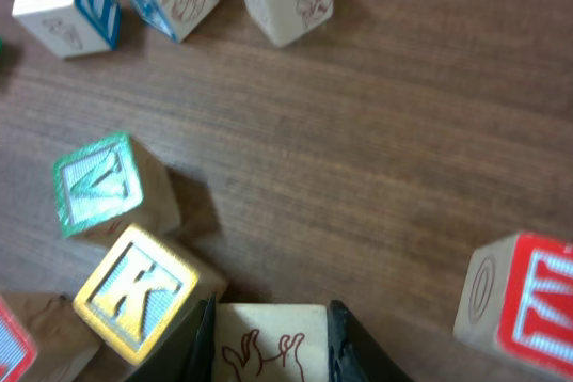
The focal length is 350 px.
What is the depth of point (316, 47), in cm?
15.2
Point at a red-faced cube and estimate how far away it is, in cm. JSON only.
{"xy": [537, 311], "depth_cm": 8.2}
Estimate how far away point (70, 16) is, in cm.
15.1
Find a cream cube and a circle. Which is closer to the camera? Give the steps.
Cream cube: at (73, 25), depth ≈ 15.6 cm
Circle: at (482, 284), depth ≈ 9.8 cm
Comparison: 9.8 < 15.6
Closer: circle
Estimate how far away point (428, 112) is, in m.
0.134
